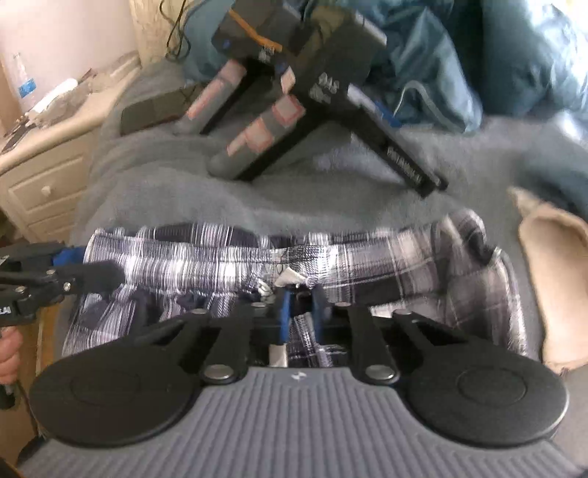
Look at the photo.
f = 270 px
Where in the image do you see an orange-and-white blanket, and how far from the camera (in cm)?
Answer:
No orange-and-white blanket in view, so I can't say.
At which pixel can you see a grey blanket, and how far away, in cm?
Answer:
(257, 199), 24.7cm
Which is closer: the surface at (265, 95), the surface at (524, 280)? Reply in plain English.
Answer:
It looks like the surface at (524, 280) is nearer.
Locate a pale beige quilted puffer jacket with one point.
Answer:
I don't see any pale beige quilted puffer jacket in this image.
